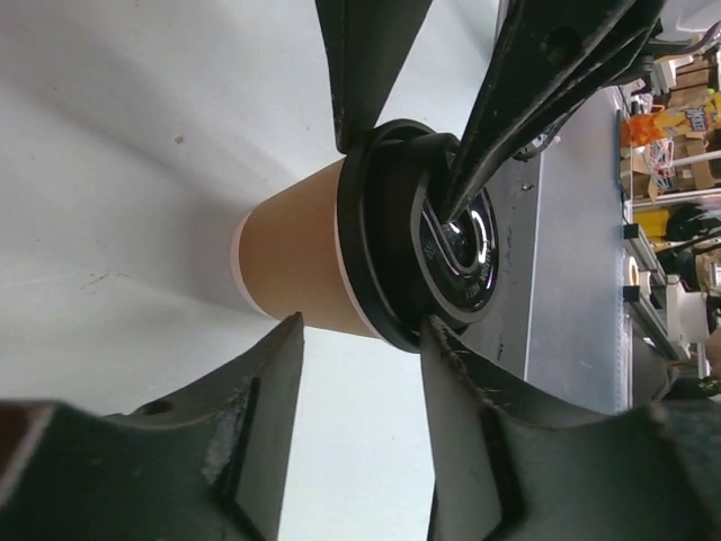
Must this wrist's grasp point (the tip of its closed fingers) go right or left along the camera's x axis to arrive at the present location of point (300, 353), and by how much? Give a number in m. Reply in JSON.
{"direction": "left", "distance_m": 0.019}

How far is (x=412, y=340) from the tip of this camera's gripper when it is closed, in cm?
2.1

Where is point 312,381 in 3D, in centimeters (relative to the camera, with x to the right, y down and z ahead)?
(-2.8, 5.9, 24.2)

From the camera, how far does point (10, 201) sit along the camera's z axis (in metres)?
0.152

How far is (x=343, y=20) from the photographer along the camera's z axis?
13.0cm

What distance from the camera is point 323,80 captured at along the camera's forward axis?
269mm

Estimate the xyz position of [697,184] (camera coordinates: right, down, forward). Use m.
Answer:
(2.911, -0.784, 3.802)

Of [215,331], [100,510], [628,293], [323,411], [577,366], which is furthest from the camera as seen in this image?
[628,293]

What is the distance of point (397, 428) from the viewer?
0.289 m

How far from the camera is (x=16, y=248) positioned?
0.498 feet

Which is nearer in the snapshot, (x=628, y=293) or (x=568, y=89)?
(x=568, y=89)

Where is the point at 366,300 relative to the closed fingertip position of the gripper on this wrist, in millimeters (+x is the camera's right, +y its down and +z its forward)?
(3, -9, -2)

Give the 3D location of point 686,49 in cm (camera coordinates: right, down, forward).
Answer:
(27.0, -18.9, 36.6)

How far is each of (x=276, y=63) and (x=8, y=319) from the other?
0.178 m

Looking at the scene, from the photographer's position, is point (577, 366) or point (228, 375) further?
point (577, 366)

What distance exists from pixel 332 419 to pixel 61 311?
0.147m

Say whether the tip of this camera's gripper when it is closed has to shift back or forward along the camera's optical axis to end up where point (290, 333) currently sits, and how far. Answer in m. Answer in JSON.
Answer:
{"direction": "back", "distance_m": 0.024}

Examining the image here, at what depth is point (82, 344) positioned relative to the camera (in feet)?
0.538

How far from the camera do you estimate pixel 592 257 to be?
2.079 feet

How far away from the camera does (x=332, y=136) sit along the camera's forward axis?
10.65 inches

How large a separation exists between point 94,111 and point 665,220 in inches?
179.60

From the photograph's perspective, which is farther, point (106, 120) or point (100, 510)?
point (106, 120)

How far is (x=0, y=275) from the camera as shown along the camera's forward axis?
0.148 meters

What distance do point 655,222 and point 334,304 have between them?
4505 mm

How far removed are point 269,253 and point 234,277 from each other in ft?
0.126

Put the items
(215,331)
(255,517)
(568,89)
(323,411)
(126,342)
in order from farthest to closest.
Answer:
(323,411) > (215,331) > (126,342) > (568,89) > (255,517)

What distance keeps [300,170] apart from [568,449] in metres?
0.226
